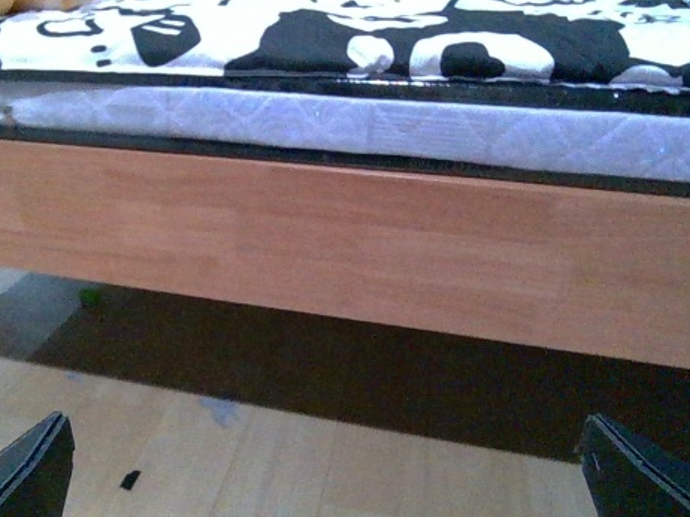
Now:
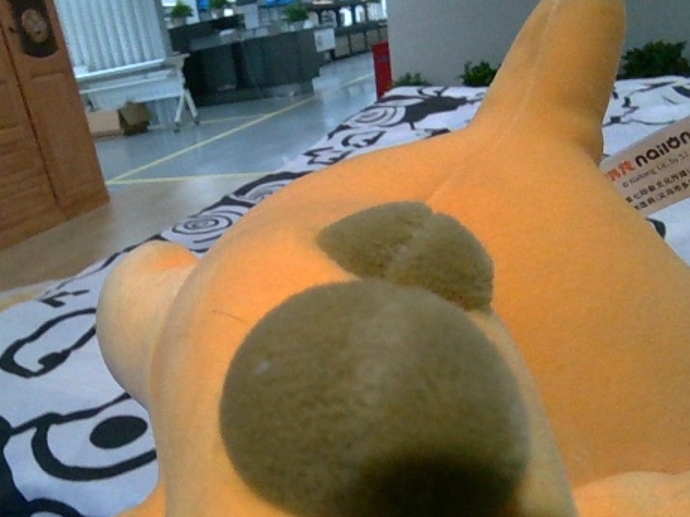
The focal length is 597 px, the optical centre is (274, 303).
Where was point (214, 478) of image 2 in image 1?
moved
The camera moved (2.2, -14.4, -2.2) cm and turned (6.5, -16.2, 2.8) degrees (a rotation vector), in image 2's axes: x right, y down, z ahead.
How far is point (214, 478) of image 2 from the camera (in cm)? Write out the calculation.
In image 1: it moved, so can't triangulate
Depth by eye ≈ 7.1 cm
